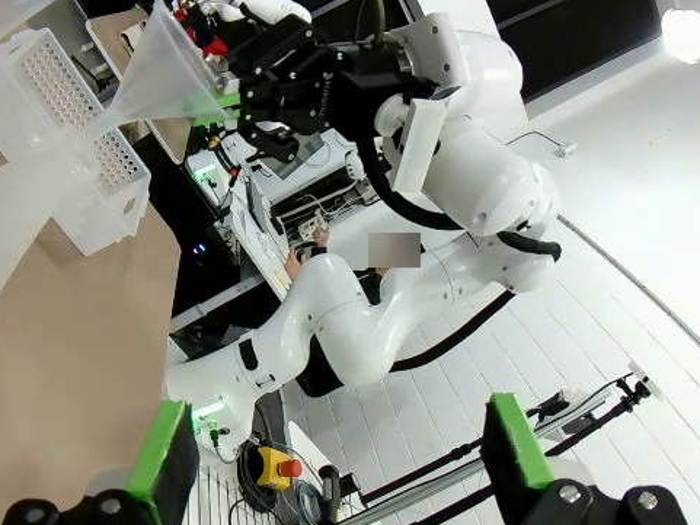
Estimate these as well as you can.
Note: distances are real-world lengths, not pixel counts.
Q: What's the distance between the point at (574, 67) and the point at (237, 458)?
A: 475 cm.
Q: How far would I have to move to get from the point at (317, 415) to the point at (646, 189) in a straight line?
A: 259 cm.
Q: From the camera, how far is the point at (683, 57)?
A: 249 cm.
